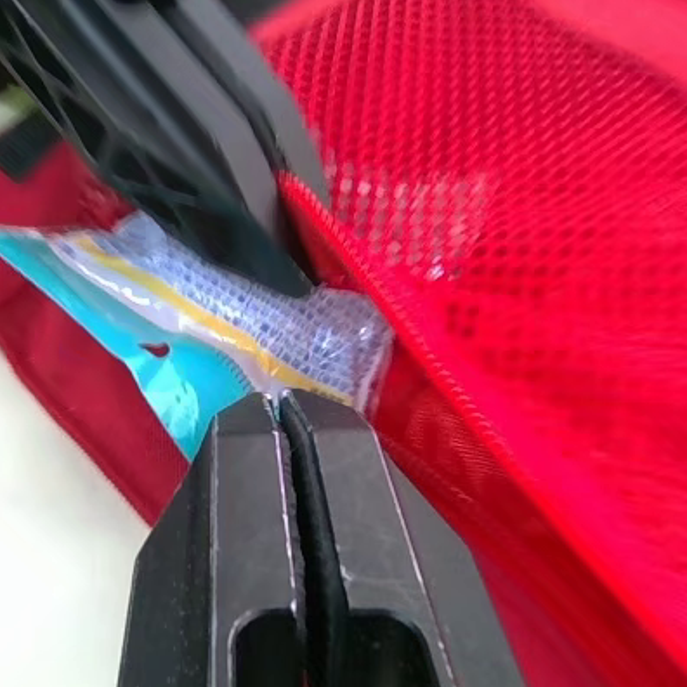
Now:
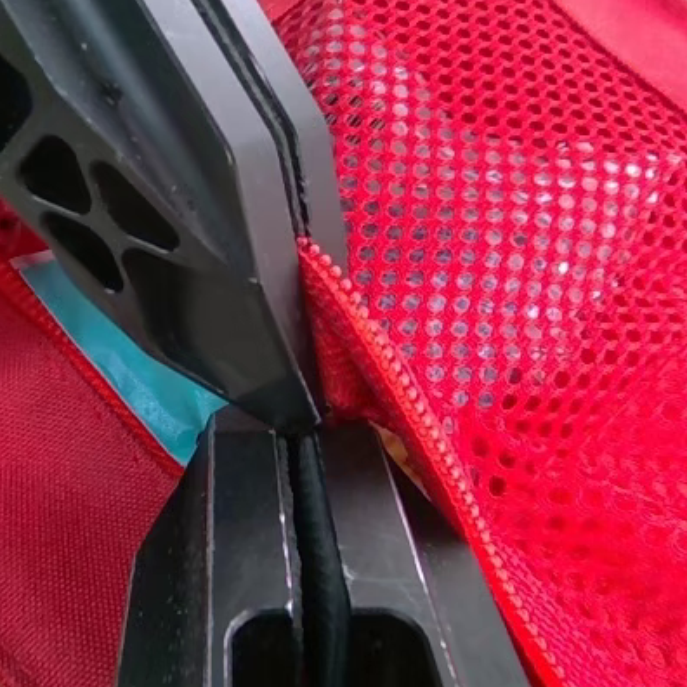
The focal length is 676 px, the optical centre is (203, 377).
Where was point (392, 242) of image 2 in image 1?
[384, 139]
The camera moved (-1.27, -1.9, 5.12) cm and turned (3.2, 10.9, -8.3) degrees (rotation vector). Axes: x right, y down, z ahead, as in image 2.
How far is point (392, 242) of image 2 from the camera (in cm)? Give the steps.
In image 1: (384, 139)
Lens distortion: small
Without the rotation = (384, 139) rotated by (-3.2, -10.9, 8.3) degrees = (278, 206)
Shift in x = 278 - 392 = -114 px
Pixels from centre = 278 - 203 = 75 px
Depth = (focal length * move right - pixels from centre * move ahead) / shift = (676 * (-1.27) - 75 * 5.12) / (-114) = (-858.52 - 384) / (-114) = -1242.52 / (-114) = 10.9 cm
